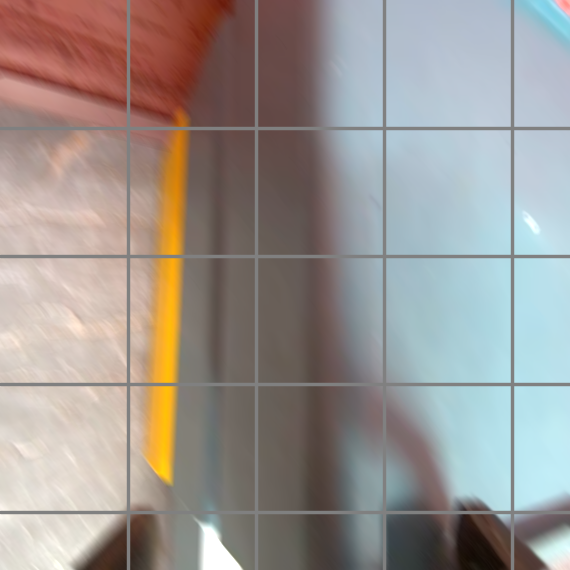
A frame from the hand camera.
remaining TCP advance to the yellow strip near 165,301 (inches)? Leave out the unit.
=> 5.7
